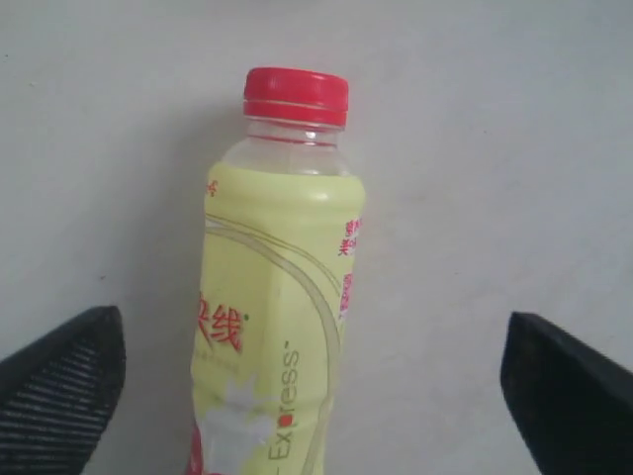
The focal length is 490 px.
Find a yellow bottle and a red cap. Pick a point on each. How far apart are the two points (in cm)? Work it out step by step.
Yellow bottle: pixel (284, 200), depth ≈ 16.6 cm
Red cap: pixel (278, 93), depth ≈ 17.3 cm
Offset in the image plane ≈ 3.8 cm
Depth offset = 17.3 - 16.6 = 0.7 cm
Total distance = √(offset in the image plane² + depth offset²) = √(3.8² + 0.7²) = 3.9 cm
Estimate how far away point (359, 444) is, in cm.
24.7
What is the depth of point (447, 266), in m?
0.231
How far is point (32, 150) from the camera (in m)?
0.236
